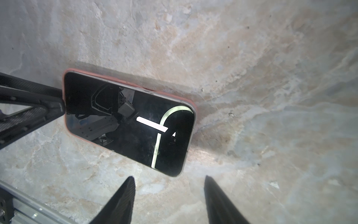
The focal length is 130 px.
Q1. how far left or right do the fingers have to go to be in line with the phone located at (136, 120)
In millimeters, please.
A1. Seen from the wrist camera, the phone located at (136, 120) is offset from the fingertips by 33 mm to the left.

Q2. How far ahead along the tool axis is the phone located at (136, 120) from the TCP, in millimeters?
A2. The along-axis distance from the fingertips to the phone located at (136, 120) works out to 49 mm.

